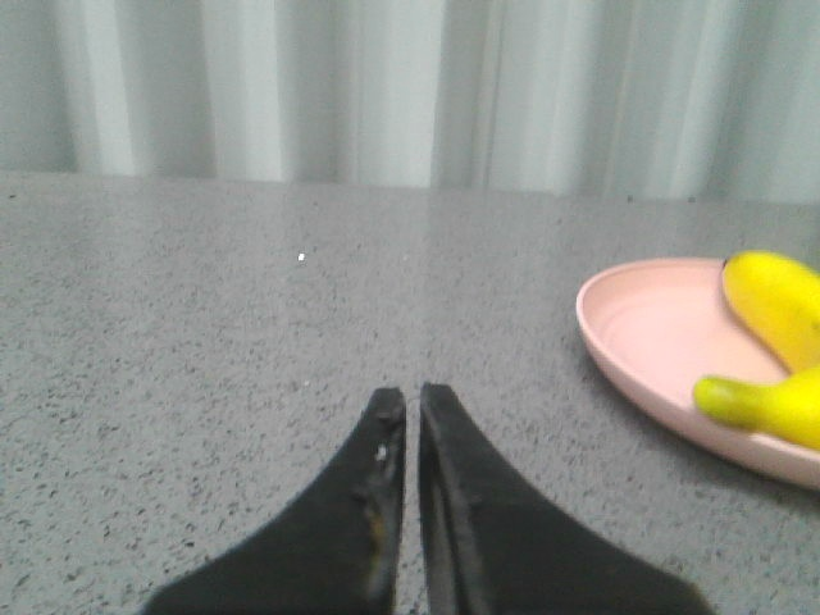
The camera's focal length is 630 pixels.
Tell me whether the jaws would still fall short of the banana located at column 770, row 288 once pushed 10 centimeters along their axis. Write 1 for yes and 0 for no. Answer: 1
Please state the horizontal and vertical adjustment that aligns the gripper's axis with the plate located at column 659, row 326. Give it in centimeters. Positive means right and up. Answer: (14.6, -7.9)
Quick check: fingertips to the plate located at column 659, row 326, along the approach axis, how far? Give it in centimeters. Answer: 23.2
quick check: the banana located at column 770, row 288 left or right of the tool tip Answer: right
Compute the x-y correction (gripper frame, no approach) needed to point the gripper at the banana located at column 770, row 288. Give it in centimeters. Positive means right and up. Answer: (19.1, -4.8)
